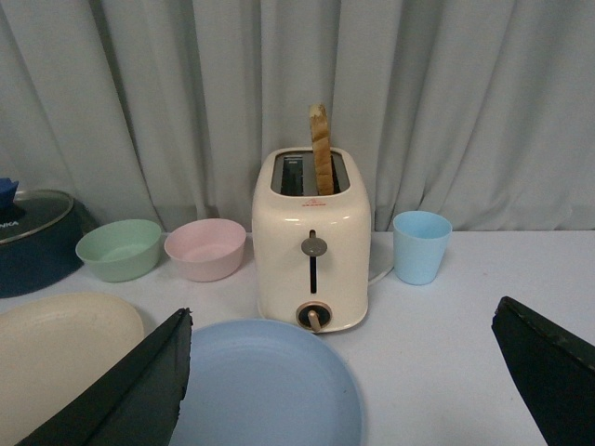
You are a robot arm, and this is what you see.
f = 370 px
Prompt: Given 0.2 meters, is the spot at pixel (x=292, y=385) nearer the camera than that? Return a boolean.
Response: False

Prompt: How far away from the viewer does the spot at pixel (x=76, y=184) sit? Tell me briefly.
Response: 0.572 meters from the camera.

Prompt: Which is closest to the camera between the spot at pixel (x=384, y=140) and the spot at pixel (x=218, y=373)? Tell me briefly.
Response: The spot at pixel (x=218, y=373), by the look of it.

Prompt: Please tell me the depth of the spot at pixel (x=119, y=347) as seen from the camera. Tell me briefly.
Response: Estimated at 0.415 meters.

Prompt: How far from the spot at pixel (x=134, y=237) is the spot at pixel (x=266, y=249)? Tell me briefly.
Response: Around 0.313 meters.

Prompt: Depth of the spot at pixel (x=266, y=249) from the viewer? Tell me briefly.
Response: The camera is 0.382 meters from the spot at pixel (x=266, y=249).

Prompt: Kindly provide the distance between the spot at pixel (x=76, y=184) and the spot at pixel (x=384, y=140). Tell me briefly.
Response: Best guess: 0.473 meters.

